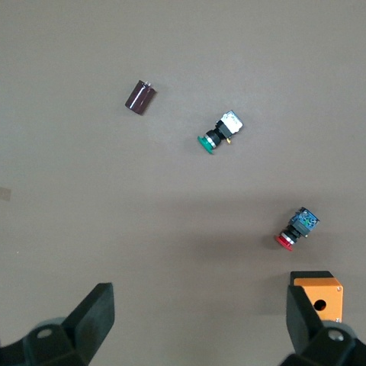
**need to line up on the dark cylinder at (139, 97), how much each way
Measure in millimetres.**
left by 128 millimetres, then up by 168 millimetres

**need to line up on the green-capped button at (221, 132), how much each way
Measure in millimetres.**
right by 13 millimetres, then up by 108 millimetres

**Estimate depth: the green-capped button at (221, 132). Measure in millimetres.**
508 millimetres

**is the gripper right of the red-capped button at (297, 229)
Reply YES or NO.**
NO

